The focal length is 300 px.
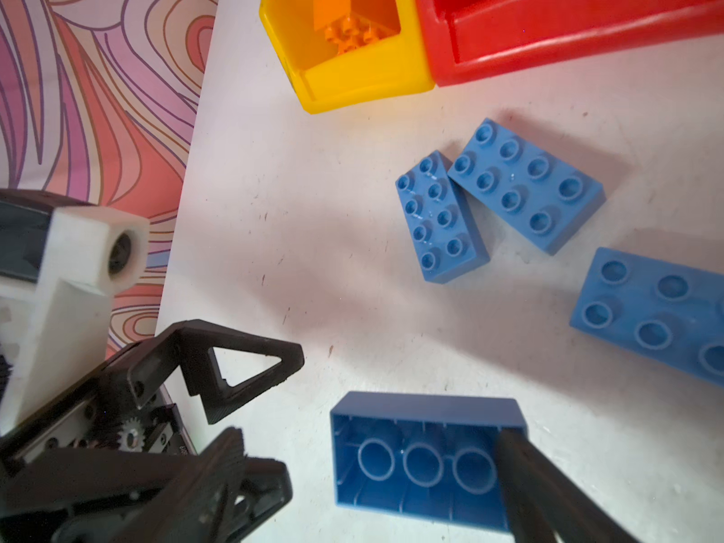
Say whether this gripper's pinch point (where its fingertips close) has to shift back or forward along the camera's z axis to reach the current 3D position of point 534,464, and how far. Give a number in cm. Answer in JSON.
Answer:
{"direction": "back", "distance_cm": 1.9}

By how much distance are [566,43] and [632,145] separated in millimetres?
50

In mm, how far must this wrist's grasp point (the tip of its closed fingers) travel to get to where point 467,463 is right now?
33

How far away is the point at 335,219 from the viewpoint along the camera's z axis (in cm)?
25.8

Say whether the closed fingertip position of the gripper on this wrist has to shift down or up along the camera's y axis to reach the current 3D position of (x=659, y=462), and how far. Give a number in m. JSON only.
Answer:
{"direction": "down", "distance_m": 0.018}

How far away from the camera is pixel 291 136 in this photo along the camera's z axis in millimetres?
320

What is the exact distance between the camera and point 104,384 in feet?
0.512

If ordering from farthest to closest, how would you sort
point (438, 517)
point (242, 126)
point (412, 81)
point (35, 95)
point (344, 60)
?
point (35, 95)
point (242, 126)
point (344, 60)
point (412, 81)
point (438, 517)

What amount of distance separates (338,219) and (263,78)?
24.2 centimetres

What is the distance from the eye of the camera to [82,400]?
0.482 ft

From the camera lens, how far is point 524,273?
15.4cm

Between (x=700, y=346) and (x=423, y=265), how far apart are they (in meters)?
0.109

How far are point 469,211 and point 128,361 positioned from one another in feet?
0.664

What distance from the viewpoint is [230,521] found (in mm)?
86

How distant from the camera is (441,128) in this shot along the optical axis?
7.76 inches

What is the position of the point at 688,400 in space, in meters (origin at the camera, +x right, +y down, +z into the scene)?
(0.123, 0.045, 0.111)

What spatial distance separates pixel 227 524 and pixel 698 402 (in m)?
0.165

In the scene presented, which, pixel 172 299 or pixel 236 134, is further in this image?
pixel 172 299

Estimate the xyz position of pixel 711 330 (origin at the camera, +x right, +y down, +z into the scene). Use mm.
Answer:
(114, 18, 96)

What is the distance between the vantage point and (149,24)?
503 millimetres

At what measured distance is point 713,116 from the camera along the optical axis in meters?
0.114

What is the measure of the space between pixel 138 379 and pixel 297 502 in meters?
0.162

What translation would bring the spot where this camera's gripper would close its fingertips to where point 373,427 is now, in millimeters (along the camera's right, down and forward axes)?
(1, 4, 18)

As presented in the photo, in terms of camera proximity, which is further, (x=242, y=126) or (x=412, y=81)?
(x=242, y=126)

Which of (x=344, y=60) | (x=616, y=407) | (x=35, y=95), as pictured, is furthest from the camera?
(x=35, y=95)

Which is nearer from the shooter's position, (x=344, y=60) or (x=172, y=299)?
(x=344, y=60)

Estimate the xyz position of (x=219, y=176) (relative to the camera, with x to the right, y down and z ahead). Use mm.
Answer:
(-202, -126, 436)
